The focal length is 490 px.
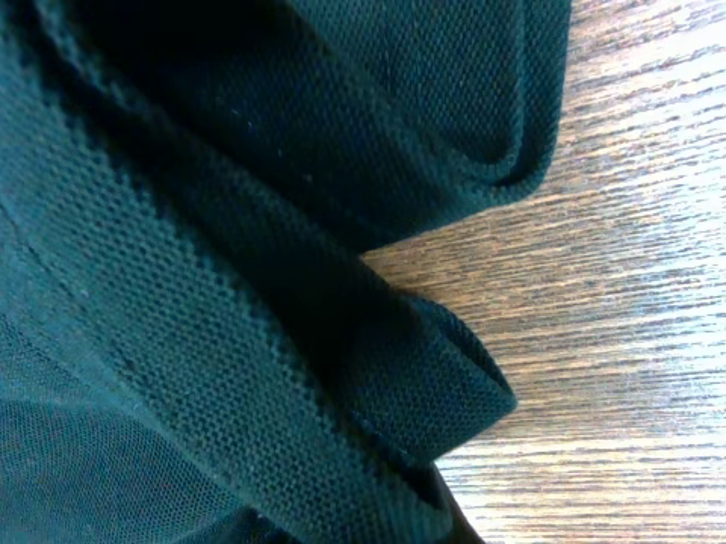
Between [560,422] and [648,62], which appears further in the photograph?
[560,422]

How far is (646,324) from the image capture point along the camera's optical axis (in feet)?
0.26

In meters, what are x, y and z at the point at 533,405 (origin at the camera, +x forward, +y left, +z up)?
(0.091, -0.032, -0.025)

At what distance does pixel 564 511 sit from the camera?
0.10 meters

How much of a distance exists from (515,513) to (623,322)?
4.8cm

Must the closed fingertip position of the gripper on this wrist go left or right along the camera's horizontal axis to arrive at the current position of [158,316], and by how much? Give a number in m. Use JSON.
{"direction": "left", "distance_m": 0.030}

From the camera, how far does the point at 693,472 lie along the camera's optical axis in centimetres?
8.8

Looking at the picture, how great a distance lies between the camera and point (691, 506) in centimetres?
9.1

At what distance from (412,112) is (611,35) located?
0.03 m

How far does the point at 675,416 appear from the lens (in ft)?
0.28

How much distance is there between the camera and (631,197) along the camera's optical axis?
0.07 meters

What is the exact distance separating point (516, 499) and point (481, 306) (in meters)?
0.04

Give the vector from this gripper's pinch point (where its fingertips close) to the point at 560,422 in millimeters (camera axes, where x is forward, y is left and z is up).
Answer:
(-4, -34, 6)

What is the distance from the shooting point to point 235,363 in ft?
0.21

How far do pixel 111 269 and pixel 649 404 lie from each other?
0.09m

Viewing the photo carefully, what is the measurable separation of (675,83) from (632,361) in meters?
0.04

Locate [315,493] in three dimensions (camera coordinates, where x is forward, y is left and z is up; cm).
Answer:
(6.5, 0.6, -2.9)

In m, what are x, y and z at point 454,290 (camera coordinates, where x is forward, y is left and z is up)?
(0.086, -0.016, -0.003)

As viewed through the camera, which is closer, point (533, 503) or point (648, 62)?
point (648, 62)

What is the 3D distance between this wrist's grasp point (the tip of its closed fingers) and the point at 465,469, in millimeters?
19

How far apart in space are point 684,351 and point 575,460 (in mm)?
29

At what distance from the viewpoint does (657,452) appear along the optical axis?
0.09 m

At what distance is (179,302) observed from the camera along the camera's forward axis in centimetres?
6.3

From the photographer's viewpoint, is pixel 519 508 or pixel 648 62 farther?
pixel 519 508
